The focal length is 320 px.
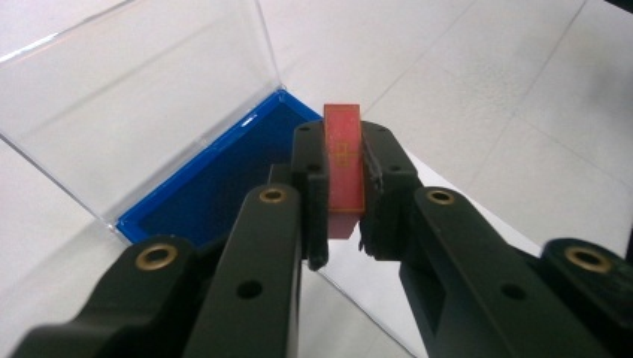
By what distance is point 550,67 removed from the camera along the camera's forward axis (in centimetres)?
30.4

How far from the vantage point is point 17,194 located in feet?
0.595

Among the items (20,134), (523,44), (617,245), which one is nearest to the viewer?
(20,134)

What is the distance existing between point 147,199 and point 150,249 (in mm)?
122

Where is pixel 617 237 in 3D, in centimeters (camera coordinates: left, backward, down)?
(-21.0, -22.3, 4.1)

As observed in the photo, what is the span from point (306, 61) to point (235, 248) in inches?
8.98

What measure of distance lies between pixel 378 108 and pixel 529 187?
4.86 inches

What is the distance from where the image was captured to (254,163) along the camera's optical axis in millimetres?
196

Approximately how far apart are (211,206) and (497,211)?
0.612ft

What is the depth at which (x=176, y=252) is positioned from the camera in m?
0.064

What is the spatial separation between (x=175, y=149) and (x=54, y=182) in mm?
69

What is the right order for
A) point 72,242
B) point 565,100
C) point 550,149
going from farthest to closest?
point 565,100
point 550,149
point 72,242

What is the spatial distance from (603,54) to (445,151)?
24.1cm

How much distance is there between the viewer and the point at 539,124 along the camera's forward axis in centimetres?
26.5

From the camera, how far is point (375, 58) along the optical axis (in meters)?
0.276

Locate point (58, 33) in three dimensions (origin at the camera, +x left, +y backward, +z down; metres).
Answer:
(0.192, -0.241, -0.109)

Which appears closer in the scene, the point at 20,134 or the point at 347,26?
the point at 20,134

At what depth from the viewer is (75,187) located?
18.9cm

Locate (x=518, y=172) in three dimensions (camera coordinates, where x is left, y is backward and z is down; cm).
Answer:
(-15.1, -23.8, -0.4)

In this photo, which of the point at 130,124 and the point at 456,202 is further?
the point at 130,124

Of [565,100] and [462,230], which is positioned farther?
[565,100]

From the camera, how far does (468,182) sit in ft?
0.743

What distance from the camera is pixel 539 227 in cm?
21.7
